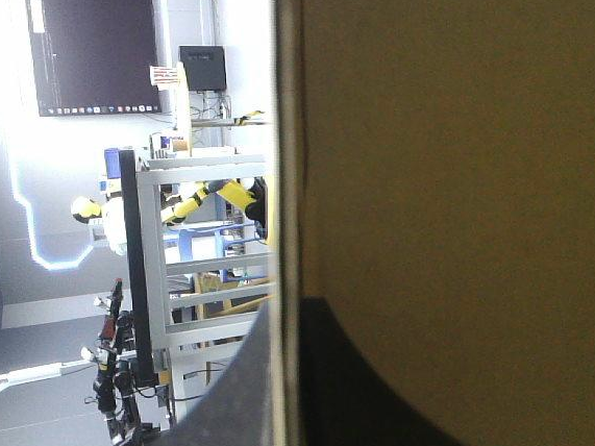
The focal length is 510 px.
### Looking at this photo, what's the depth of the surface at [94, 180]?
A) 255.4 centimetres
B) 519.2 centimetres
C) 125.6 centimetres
B

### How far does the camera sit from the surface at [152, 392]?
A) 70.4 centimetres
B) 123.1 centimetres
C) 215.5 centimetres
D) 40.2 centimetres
C

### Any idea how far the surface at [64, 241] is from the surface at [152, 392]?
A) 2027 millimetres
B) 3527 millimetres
B

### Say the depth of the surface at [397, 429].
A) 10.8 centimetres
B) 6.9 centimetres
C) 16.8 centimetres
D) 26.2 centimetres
B

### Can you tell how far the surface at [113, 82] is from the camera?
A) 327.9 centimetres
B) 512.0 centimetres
B

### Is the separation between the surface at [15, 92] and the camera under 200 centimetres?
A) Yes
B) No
B

